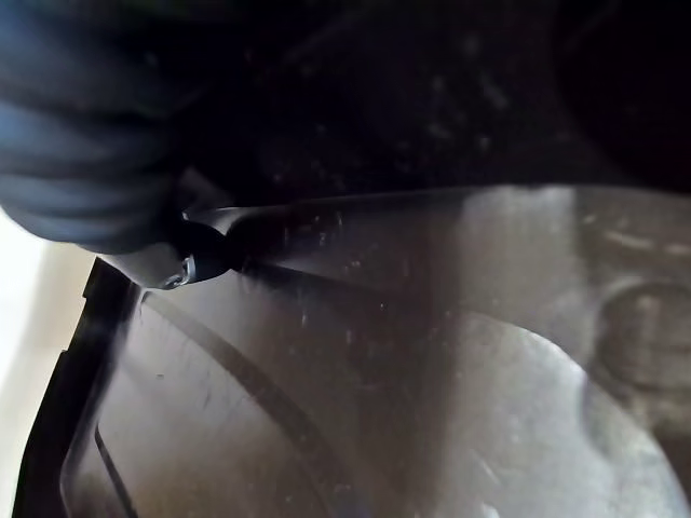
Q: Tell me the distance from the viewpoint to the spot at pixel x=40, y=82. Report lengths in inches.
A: 1.9 in
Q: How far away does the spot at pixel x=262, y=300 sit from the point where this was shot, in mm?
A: 102 mm
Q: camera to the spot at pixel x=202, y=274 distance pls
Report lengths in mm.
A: 98 mm
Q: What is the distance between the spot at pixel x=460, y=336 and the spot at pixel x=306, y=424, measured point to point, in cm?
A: 4.4 cm
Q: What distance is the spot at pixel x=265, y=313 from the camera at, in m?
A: 0.102 m
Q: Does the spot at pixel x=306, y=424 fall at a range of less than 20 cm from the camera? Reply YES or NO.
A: YES
